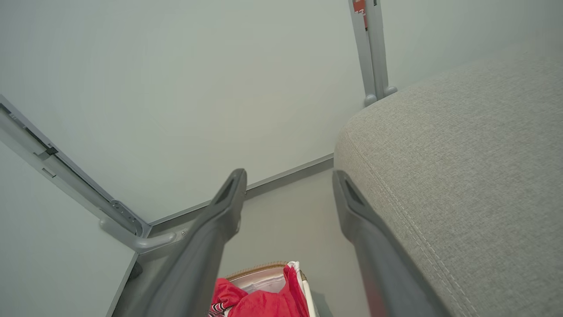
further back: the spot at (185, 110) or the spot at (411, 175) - The spot at (185, 110).
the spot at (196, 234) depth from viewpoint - 72 mm.
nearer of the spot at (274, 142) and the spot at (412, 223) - The spot at (412, 223).
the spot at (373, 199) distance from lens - 286 mm.
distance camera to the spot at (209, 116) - 655 mm.
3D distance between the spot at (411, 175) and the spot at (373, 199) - 57 mm.
